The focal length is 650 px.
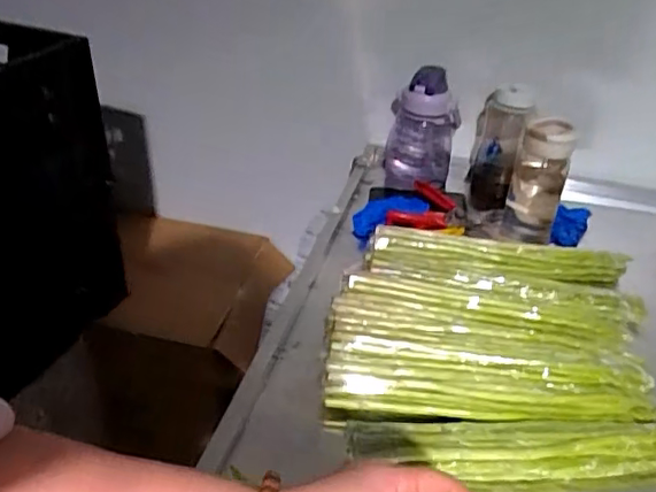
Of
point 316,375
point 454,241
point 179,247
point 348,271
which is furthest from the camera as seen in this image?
point 179,247

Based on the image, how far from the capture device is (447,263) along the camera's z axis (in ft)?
2.964

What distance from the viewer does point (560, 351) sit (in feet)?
2.461

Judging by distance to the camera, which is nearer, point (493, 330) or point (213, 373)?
point (493, 330)

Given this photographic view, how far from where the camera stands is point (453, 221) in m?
1.057

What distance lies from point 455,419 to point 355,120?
70.3cm

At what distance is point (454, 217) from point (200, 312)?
0.561 metres

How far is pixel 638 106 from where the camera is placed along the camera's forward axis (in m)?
1.199

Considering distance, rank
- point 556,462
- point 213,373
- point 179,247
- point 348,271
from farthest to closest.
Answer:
1. point 179,247
2. point 213,373
3. point 348,271
4. point 556,462

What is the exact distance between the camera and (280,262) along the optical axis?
137.4cm

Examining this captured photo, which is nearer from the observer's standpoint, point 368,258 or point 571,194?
point 368,258

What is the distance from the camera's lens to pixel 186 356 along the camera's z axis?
1089 mm

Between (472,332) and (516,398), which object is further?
(472,332)

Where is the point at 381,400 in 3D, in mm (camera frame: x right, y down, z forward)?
(58, 167, 702)

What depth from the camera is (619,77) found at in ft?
3.776

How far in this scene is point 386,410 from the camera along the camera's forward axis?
0.702 m

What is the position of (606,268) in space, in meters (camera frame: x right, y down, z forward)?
(0.397, 0.032, 0.929)

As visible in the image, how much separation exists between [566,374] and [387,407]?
0.205 m

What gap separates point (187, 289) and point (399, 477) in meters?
1.024

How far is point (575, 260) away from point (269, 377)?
47.6 cm

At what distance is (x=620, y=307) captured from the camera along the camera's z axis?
869 millimetres

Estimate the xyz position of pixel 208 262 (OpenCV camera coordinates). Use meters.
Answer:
(-0.246, 0.034, 1.350)

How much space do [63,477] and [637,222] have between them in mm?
1050
